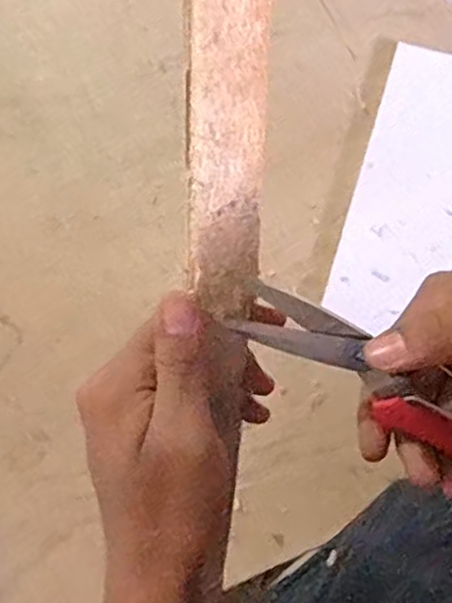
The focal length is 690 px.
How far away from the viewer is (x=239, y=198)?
301 millimetres

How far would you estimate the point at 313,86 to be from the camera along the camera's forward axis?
0.754m

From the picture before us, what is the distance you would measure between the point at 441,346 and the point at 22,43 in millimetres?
680

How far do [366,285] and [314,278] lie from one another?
0.053m

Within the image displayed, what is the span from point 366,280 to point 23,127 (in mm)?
415

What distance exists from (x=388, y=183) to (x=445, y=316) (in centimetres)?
45.9

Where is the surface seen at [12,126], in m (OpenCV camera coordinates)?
(-0.240, -0.197, 0.777)

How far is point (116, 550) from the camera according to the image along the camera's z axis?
0.304 meters

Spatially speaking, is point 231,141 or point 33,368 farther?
point 33,368

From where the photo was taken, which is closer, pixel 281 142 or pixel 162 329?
pixel 162 329

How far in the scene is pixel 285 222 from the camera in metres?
0.733

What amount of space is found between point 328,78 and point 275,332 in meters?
0.514

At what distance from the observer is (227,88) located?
0.276 m

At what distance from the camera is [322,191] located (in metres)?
0.731

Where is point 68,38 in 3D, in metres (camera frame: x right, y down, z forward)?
(-0.179, -0.301, 0.783)

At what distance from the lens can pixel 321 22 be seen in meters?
0.769

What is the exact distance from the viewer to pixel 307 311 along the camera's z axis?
1.024ft

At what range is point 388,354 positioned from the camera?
290 mm

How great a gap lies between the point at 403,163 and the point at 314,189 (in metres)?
0.096

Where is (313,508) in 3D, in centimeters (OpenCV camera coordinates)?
(8.5, 19.9, 68.2)

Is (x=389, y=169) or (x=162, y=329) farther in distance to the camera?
(x=389, y=169)
